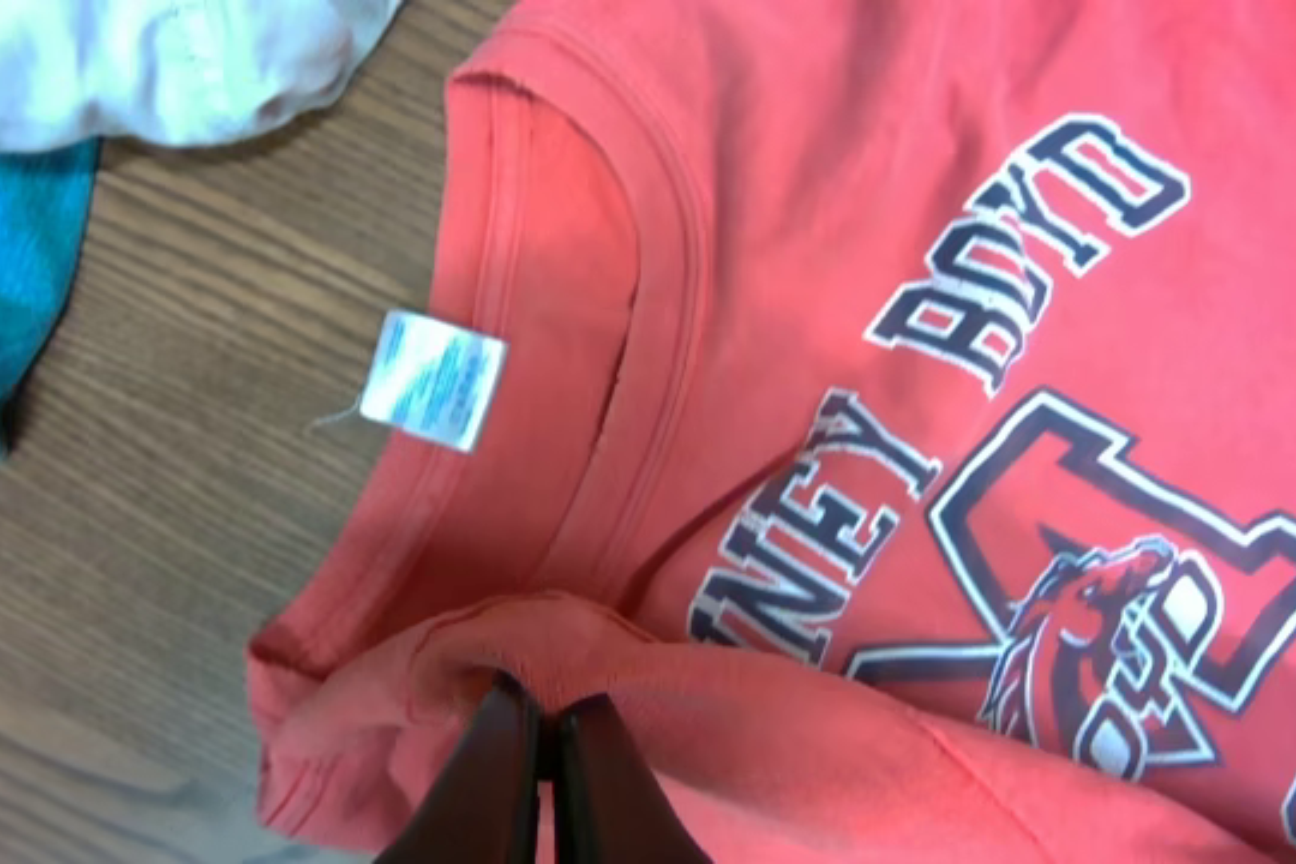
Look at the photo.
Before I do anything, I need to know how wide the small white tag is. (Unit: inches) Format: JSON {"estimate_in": 1.4}
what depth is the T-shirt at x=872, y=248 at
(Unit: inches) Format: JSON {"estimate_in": 8.6}
